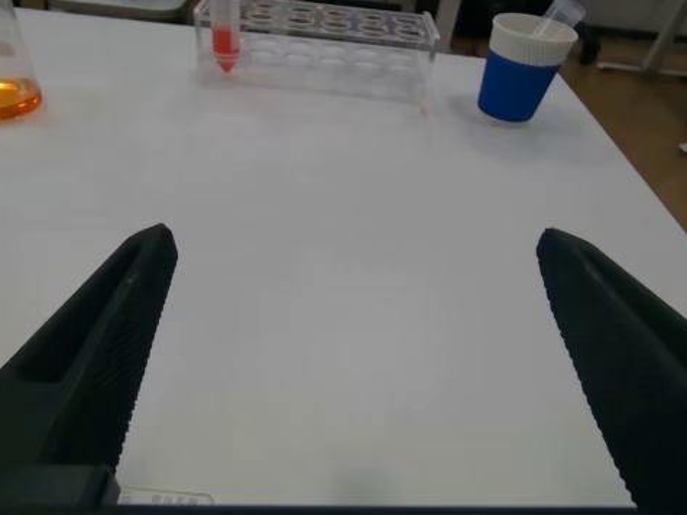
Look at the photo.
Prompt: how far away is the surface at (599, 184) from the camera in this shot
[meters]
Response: The camera is 0.438 meters from the surface at (599, 184).

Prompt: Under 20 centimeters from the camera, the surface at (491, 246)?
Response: No

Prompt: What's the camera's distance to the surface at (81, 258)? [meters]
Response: Looks like 0.296 meters.

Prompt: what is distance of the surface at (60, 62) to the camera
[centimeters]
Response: Roughly 49.8 centimeters from the viewpoint.

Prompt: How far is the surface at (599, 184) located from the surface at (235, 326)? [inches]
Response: Straight line: 14.0 inches.

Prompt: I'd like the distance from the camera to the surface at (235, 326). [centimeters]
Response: Looks like 27.4 centimeters.

